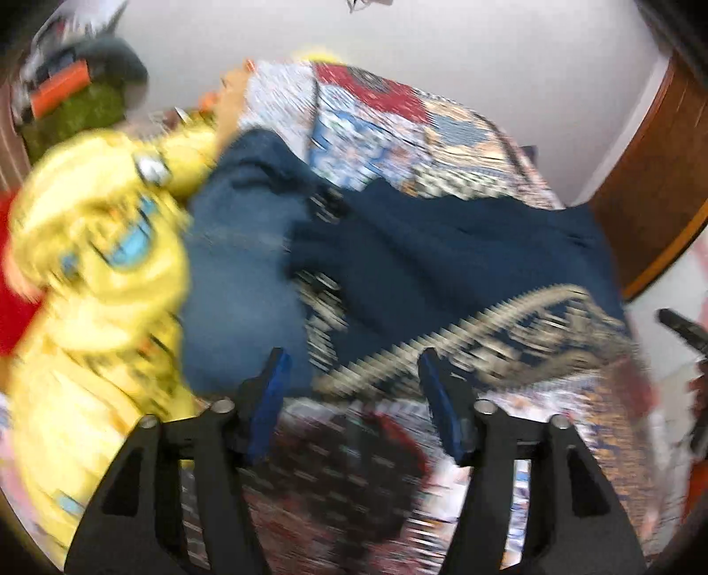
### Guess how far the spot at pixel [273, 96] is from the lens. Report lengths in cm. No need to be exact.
It's roughly 30 cm from the lens.

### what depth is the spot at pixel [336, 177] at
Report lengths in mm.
About 368 mm.

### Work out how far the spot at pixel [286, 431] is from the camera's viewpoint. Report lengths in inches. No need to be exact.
About 7 in from the camera.

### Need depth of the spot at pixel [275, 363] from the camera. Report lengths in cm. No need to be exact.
It's 10 cm away.

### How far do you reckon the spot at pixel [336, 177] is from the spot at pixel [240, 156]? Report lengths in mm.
Around 152 mm.

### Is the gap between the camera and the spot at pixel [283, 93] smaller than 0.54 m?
Yes.

